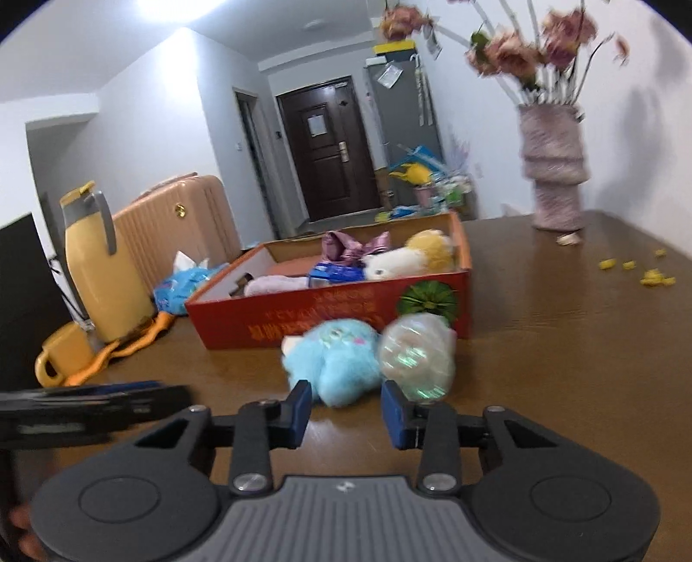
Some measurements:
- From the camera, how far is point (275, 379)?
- approx. 12.0 inches
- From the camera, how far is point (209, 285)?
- approx. 15.9 inches
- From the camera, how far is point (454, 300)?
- approx. 10.7 inches
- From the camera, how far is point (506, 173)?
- approx. 48.1 inches
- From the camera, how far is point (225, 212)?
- approx. 25.7 inches
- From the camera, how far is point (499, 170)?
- approx. 51.3 inches
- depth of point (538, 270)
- approx. 14.6 inches
